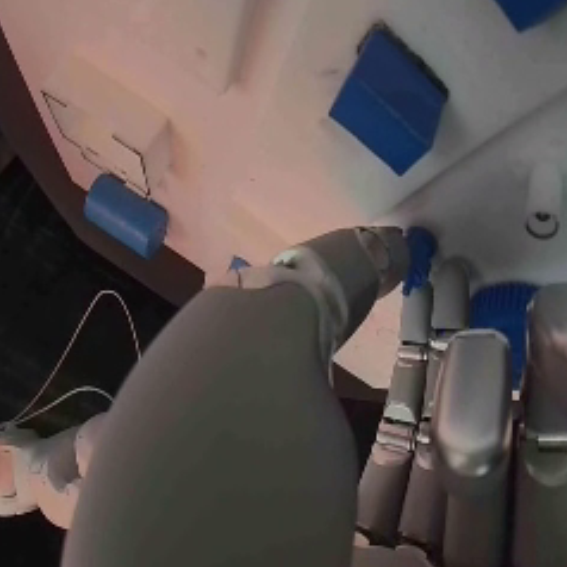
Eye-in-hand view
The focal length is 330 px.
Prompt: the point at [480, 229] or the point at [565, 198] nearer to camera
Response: the point at [565, 198]

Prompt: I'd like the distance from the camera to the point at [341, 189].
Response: 12.5 centimeters

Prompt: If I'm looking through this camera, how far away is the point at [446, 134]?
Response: 7.8 centimeters

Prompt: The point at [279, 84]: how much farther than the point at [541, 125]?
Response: 3.5 centimeters

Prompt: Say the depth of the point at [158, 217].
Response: 23.8 centimeters

